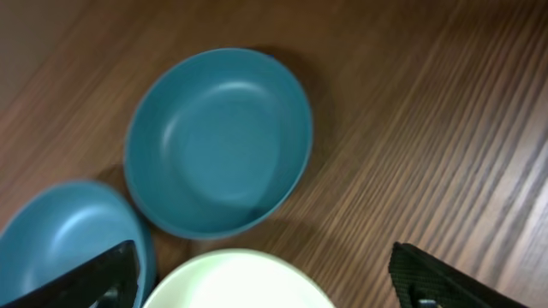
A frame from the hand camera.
- How far does the blue bowl at [219, 145] sit from the gripper fingertips? (Unit: cm) Answer in JSON.
- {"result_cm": 24.5}
